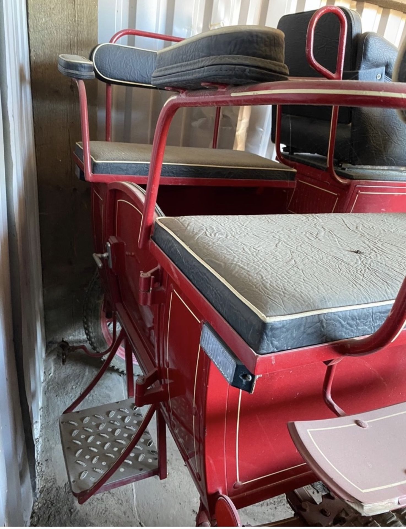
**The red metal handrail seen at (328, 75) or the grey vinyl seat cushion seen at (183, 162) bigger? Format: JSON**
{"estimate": "grey vinyl seat cushion"}

